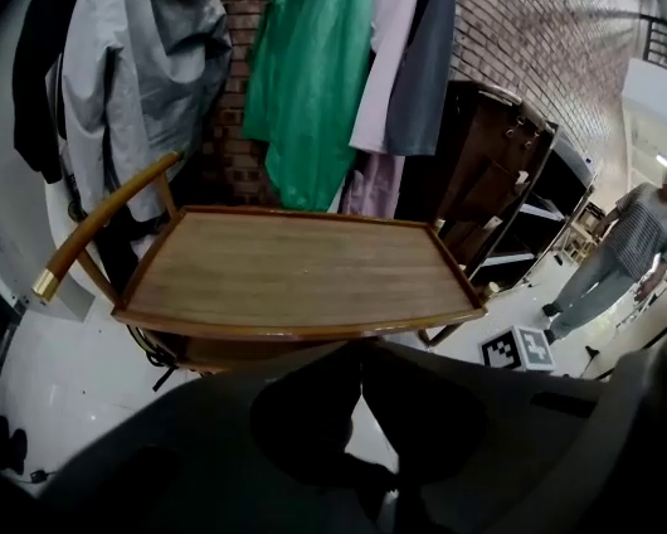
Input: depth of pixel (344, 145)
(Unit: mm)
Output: 339 millimetres
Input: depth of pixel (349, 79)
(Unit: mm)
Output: 254 millimetres
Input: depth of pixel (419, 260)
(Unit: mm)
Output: 387 millimetres
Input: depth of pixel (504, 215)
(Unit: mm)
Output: 489 millimetres
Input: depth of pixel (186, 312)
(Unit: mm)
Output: 248 millimetres
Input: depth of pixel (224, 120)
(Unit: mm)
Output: 571 millimetres
